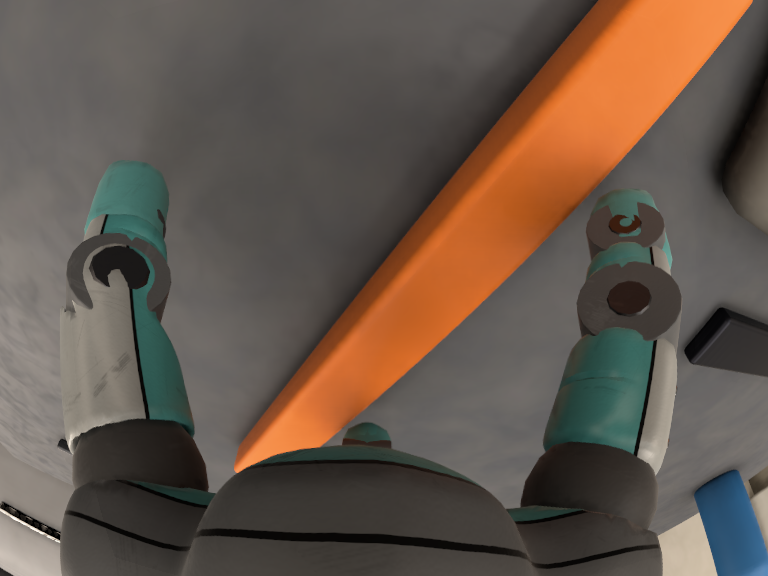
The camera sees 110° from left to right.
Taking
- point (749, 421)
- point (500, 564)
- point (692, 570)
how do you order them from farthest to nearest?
point (692, 570), point (749, 421), point (500, 564)

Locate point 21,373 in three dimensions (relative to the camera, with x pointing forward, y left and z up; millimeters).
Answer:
(212, 280, -66)

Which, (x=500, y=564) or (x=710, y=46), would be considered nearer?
(x=500, y=564)

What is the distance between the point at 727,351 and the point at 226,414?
290 millimetres

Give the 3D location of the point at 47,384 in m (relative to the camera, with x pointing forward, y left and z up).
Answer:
(0.216, 0.251, -0.072)

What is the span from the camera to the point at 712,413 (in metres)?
0.225

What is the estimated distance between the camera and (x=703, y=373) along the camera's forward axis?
0.190 m

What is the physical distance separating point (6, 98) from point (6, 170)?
0.113 ft

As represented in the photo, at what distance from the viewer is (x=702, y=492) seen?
33.8 centimetres

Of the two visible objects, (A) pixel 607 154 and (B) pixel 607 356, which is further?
(A) pixel 607 154

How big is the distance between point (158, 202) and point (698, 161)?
0.177m

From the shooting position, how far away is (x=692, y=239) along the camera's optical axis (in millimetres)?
131

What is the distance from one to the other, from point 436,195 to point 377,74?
4.3cm

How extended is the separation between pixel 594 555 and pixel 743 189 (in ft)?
0.433

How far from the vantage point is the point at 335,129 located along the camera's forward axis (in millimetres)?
112

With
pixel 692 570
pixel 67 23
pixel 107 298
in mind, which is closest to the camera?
pixel 107 298

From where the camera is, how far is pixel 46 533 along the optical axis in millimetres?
773

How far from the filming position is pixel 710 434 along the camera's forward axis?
250 mm

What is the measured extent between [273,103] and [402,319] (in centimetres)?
8.0

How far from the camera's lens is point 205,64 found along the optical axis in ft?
0.320

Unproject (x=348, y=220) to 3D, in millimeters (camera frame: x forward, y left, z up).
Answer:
(133, 12, 23)

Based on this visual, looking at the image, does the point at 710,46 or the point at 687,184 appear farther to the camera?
the point at 687,184

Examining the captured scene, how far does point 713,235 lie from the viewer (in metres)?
0.129
